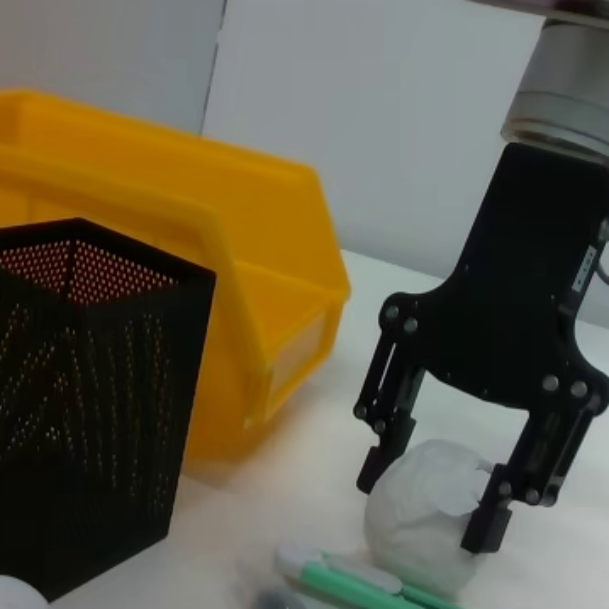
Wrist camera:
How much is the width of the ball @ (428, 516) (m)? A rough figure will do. About 0.04 m across.
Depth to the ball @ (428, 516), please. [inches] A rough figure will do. Somewhere near 15 in.
